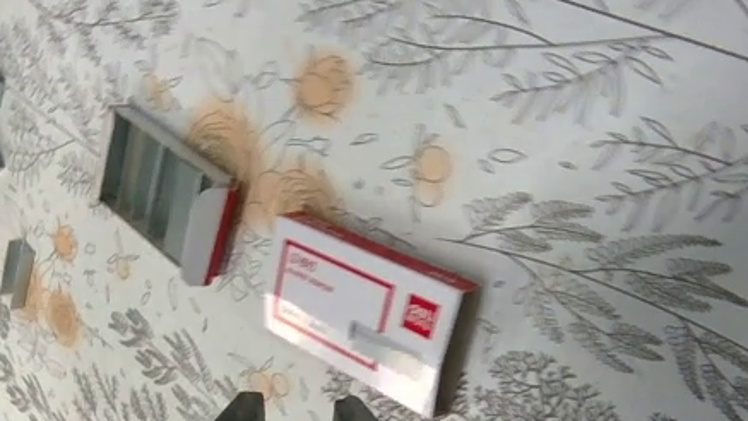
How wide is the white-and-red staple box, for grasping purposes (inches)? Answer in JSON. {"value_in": 1.6}
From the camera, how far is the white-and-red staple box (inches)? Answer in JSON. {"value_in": 8.3}
